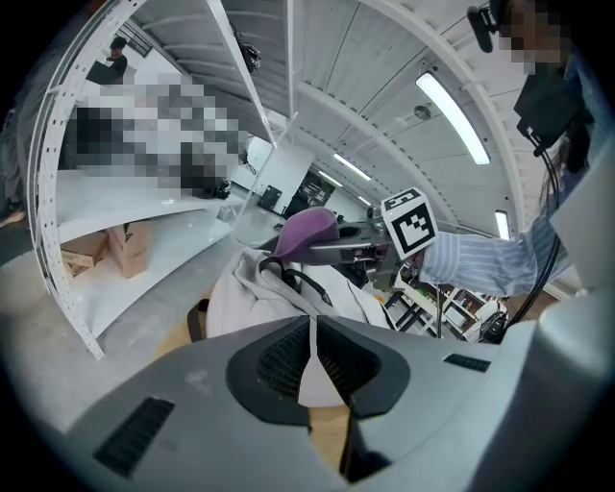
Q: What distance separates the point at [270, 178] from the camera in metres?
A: About 5.02m.
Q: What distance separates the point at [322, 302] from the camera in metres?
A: About 0.26m.
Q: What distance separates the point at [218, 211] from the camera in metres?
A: About 2.12m.
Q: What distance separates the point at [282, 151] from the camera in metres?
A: About 4.76m.
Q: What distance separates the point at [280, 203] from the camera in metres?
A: About 5.32m.
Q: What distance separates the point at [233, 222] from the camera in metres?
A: About 2.18m.
